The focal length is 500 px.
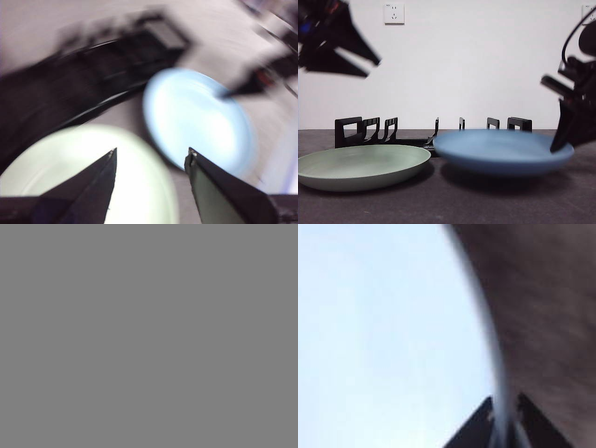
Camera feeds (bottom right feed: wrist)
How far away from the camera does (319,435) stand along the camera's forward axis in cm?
18.8

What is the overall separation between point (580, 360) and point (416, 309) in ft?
0.177

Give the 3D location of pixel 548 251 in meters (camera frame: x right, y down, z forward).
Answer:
(0.033, -0.027, 0.159)

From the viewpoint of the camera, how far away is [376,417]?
172 millimetres

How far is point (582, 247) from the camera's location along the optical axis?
153 mm

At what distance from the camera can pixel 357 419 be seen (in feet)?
0.582

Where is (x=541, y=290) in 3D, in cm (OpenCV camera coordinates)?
(3.1, -1.5, 16.1)

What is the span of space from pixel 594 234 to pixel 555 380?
0.158 feet

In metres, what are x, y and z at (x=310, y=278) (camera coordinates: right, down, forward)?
(-0.047, -0.021, 0.184)

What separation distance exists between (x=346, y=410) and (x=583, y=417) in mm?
81

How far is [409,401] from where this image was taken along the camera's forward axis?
164 millimetres

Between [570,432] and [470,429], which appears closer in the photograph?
[470,429]

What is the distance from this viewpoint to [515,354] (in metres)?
0.169

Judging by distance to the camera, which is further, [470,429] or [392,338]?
[392,338]

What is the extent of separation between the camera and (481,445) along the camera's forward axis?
102 millimetres

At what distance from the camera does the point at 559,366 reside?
6.29 inches

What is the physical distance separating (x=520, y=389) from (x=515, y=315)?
25 millimetres

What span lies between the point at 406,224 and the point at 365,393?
0.058 metres

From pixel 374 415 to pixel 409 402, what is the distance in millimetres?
16

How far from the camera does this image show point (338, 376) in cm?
18.1
